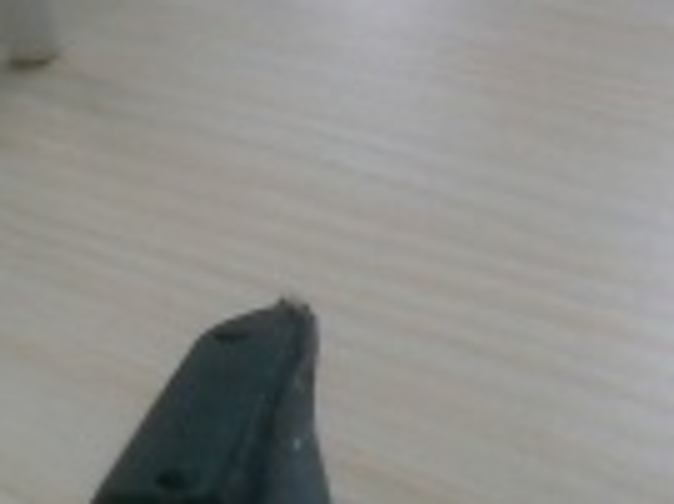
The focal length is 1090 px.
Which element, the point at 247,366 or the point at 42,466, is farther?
the point at 42,466

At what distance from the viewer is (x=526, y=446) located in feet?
0.641

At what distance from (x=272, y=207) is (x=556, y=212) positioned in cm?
6.9

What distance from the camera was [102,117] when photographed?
1.013 feet

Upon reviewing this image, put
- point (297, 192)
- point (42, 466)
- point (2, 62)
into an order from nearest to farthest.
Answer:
point (42, 466) < point (297, 192) < point (2, 62)

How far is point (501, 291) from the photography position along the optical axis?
233 mm

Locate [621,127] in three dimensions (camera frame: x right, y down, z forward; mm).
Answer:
(77, -33, 287)

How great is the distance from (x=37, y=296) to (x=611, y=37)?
19.0 centimetres

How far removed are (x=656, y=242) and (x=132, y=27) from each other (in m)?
0.191

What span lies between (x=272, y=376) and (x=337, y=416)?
12.1 cm

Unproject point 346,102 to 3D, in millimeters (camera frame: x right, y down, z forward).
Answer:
(4, -42, 309)

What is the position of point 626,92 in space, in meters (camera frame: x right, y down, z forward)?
(0.083, -0.045, 0.304)

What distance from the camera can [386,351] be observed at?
0.220 m

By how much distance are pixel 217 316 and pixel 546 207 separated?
83mm

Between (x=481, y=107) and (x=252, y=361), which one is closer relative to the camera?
(x=252, y=361)

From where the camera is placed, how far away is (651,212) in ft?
0.832

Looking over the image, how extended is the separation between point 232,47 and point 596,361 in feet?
0.571

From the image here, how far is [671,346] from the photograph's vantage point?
214mm

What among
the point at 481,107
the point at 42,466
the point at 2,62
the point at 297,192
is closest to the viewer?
the point at 42,466

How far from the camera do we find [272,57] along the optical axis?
335 mm

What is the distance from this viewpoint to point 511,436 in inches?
7.78

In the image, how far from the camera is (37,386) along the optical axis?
22.0 centimetres
